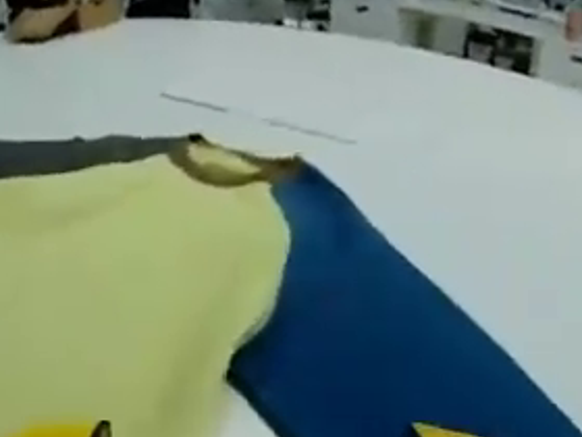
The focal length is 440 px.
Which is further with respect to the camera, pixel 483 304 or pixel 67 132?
pixel 67 132

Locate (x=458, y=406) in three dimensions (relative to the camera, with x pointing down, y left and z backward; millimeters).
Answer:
(93, -86, -196)

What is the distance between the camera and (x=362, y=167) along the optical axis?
0.415 m

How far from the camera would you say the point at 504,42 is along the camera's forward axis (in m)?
4.161

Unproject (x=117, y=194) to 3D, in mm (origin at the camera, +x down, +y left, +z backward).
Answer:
(-20, 145, -350)

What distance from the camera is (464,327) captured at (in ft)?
0.797

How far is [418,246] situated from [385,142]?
0.186 m

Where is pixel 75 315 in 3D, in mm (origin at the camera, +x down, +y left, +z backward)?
(58, 127, -235)

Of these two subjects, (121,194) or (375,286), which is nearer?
(375,286)

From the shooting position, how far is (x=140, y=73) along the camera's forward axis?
70.0 centimetres

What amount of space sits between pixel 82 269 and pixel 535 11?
5.633m

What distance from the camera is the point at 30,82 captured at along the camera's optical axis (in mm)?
700

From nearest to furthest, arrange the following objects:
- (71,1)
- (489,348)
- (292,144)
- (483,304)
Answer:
(489,348) → (483,304) → (292,144) → (71,1)

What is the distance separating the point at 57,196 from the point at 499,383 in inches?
14.40

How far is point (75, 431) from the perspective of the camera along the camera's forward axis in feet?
0.285

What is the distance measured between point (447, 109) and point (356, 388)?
1.603 ft

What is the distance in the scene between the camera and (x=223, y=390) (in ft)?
0.665

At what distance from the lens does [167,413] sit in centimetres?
18.7

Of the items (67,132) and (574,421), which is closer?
(574,421)

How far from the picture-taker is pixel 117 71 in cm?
71.8

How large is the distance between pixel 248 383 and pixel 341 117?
15.41 inches

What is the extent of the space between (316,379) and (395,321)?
2.52 inches

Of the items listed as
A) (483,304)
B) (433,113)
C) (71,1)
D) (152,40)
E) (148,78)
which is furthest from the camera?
(71,1)
